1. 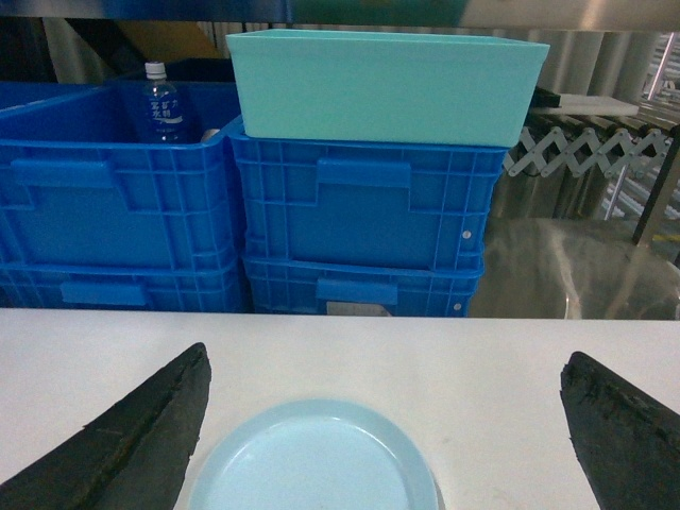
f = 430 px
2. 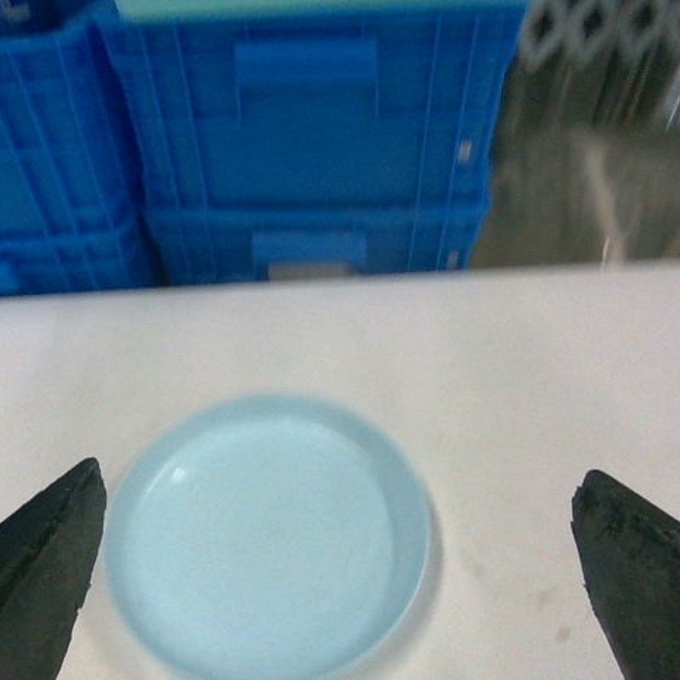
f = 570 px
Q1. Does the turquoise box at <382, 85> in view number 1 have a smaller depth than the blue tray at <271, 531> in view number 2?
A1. nope

